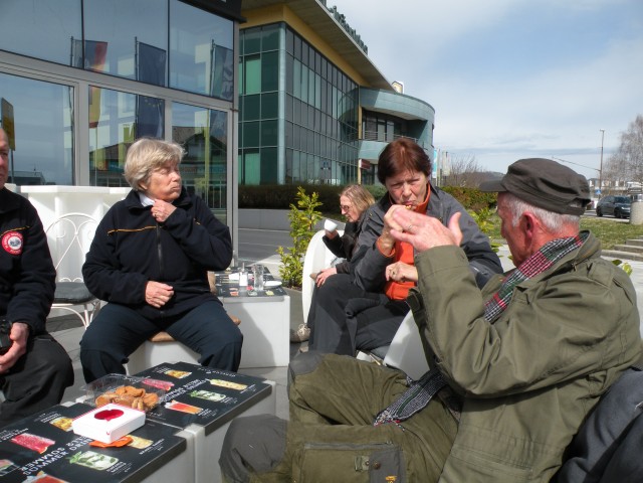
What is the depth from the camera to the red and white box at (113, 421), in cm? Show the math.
Edges: (79, 435), (138, 410)
Physical span parallel to the image plane ≈ 21.3 cm
Span in pixels = √((138 − 79)² + (435 − 410)²) = 64 px
Focal length ≈ 480 px
Depth = focal length × physical span / span in pixels = 480 × 21.3 / 64 = 159.8 cm
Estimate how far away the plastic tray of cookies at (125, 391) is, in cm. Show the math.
Edges: (86, 388), (164, 396)
Physical span parallel to the image plane ≈ 31.0 cm
Span in pixels = √((164 − 86)² + (396 − 388)²) = 78 px
Depth = focal length × physical span / span in pixels = 480 × 31.0 / 78 = 190.8 cm
